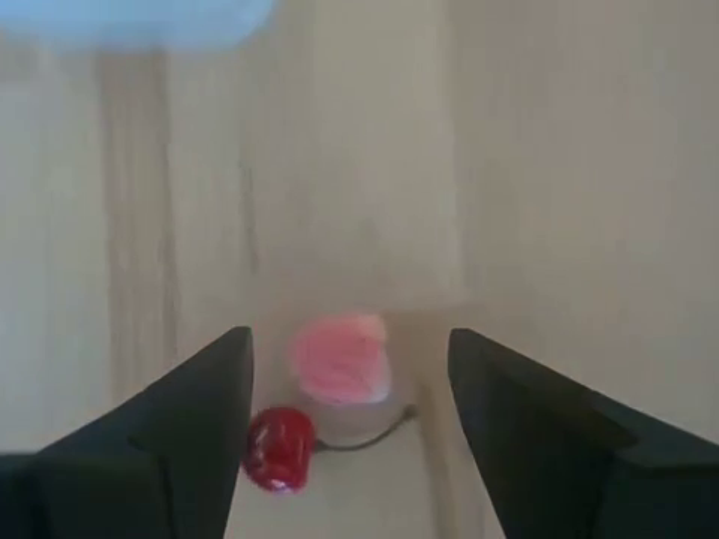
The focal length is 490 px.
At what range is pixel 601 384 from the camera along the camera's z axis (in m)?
0.156

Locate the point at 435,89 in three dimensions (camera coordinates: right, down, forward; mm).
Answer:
(24, -58, 159)

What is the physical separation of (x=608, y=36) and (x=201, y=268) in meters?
0.149

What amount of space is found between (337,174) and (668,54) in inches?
4.28

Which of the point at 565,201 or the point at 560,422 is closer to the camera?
the point at 560,422

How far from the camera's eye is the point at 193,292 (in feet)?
0.519

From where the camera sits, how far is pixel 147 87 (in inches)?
6.31

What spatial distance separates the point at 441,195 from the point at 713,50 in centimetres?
9.3

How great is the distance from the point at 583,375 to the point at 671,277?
40 mm

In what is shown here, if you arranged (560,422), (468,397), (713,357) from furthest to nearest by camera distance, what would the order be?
(713,357) > (468,397) > (560,422)

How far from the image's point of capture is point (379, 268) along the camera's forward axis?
158 millimetres

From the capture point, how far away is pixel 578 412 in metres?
0.070

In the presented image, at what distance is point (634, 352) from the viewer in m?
0.156

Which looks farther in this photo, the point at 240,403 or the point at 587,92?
the point at 587,92

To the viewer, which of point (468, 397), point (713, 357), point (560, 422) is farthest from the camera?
point (713, 357)

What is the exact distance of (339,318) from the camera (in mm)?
157

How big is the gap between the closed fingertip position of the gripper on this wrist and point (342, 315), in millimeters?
48

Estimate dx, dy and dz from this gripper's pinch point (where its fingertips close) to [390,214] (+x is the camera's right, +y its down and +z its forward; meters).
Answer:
(0.009, -0.036, 0.048)

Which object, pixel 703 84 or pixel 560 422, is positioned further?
pixel 703 84

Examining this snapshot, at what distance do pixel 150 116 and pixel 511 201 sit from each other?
12.3 centimetres

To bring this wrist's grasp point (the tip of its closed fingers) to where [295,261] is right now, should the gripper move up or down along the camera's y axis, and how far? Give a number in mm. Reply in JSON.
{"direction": "up", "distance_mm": 21}

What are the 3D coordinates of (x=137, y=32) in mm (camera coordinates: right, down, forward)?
(-77, -82, 161)

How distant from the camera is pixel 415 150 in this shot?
0.159 meters

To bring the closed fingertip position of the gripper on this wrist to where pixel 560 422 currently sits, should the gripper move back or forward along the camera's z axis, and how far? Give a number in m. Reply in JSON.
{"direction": "back", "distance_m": 0.039}

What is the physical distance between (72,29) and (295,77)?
0.082 metres

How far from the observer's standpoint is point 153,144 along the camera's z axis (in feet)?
0.524

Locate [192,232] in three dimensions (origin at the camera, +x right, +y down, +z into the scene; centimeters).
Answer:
(-5.6, -1.2, 15.9)
